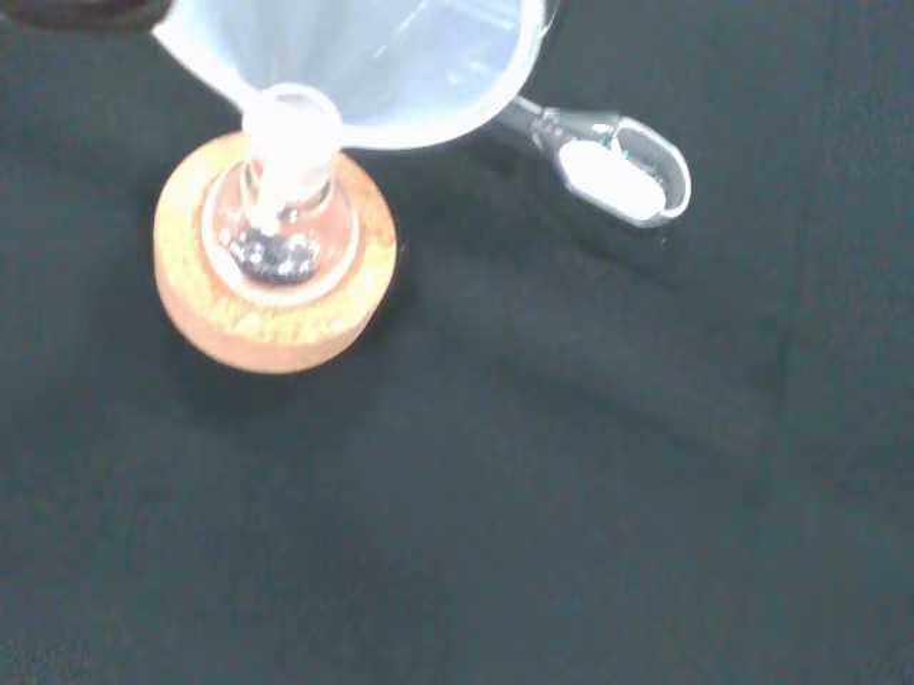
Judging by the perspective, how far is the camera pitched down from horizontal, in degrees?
~64°.
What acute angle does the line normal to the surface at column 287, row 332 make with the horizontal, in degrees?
~85°.
